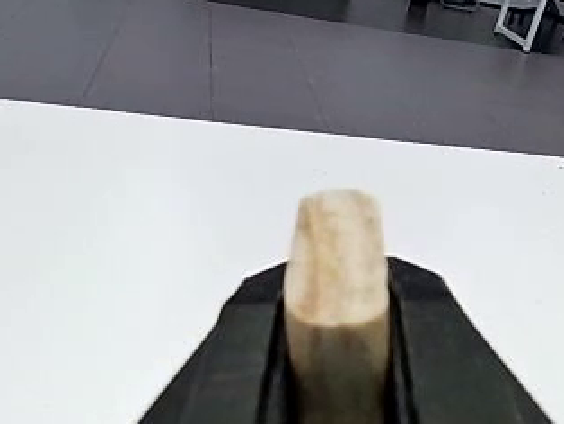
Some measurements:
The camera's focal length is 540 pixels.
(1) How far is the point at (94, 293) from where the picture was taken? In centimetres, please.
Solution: 27.5 centimetres
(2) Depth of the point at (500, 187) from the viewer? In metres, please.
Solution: 0.432 metres
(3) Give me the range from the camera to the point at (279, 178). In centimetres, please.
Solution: 40.1 centimetres
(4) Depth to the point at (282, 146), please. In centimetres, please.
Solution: 45.1 centimetres
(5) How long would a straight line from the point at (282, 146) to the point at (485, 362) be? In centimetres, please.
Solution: 39.7 centimetres
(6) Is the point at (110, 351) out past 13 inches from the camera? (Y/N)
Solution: N
